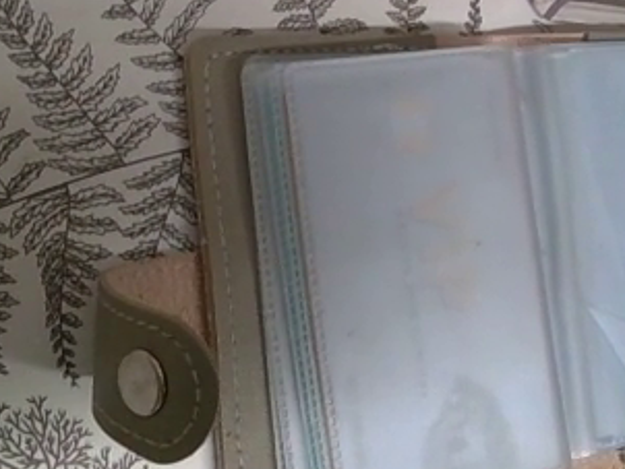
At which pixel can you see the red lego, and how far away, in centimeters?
No red lego in view
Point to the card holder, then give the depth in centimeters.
<479, 284>, 17.6 centimeters
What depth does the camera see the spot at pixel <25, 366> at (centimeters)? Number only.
14.1
